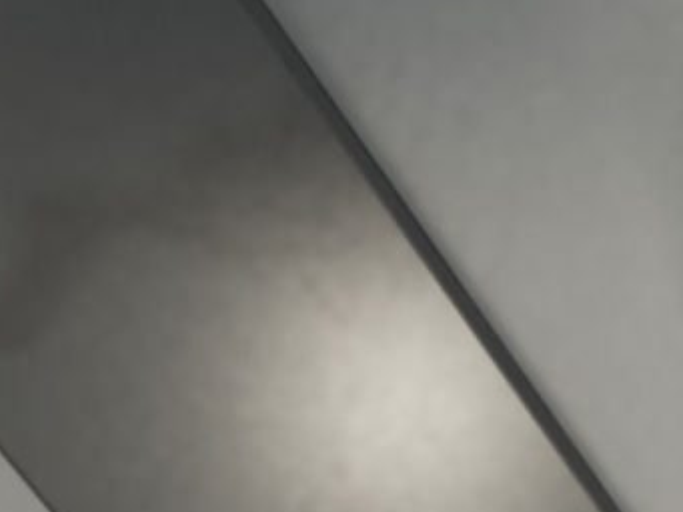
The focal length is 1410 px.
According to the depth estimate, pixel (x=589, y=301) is 202 mm from the camera.
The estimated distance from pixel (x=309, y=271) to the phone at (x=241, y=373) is 18 mm.
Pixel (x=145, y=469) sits 202 mm from the camera.
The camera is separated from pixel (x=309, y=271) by 194 mm.
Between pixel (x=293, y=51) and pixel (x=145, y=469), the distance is 63 mm.
